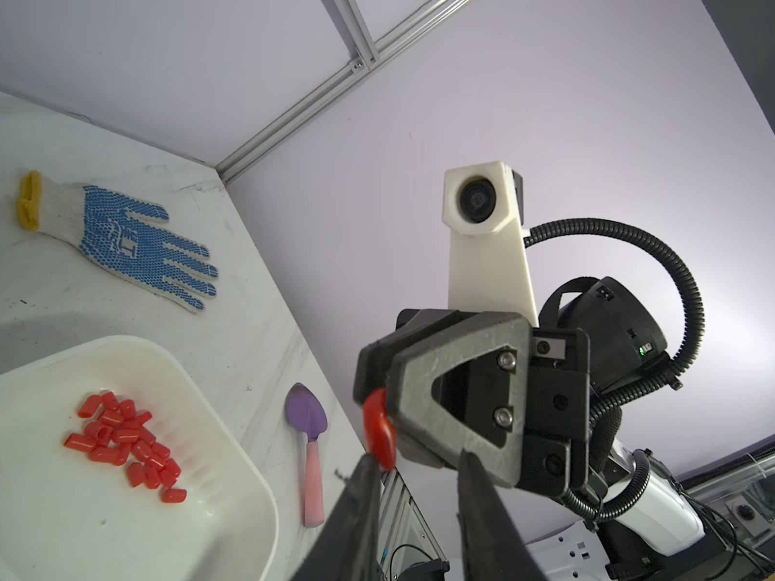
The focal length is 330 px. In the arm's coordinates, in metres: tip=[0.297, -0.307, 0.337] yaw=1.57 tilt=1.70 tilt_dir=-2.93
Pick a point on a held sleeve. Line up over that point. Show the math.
Held sleeve: at (379, 434)
Going straight down, the gripper lands: below the picture
Gap right in the picture ~ -0.019 m
Gap up in the picture ~ -0.005 m (as if seen from straight overhead; perspective puts the point's pixel above the landing spot)
Picture right, in the arm's axes = (cos(yaw), sin(yaw)) = (cos(1.57), sin(1.57)) = (0.001, 1.000)
Picture up, in the arm's axes = (-sin(yaw), cos(yaw)) = (-1.000, 0.001)
Move = gap right * picture right + gap up * picture up = -0.019 * (0.001, 1.000) + (-0.005) * (-1.000, 0.001) = (0.005, -0.019) m
Target = tip + move = (0.297, -0.307) + (0.005, -0.019) = (0.302, -0.326) m
Distance to move = sqrt(0.005**2 + (-0.019)**2) = 0.01965 m
Lined up before the move (within 0.02 m)? 0.01965 < 0.02, so yes
